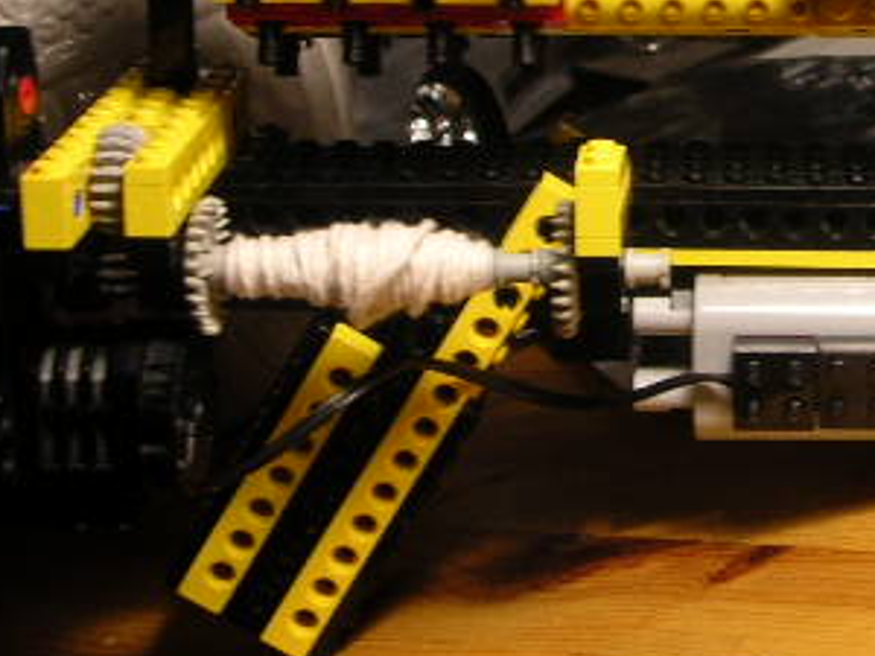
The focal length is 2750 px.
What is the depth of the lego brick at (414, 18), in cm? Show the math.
Endpoints: (230, 18), (562, 18)
True size ≈ 6.3 cm
Size in pixels = 562 - 230 = 332 px
Distance = focal length · true size / size in pixels = 2750 · 6.3 / 332 = 52.2 cm
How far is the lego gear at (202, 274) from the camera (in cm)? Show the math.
Endpoints: (213, 196), (201, 334)
True size ≈ 2.5 cm
Size in pixels = √((213 - 201)² + (334 - 196)²) = 139 px
Distance = focal length · true size / size in pixels = 2750 · 2.5 / 139 = 49.5 cm
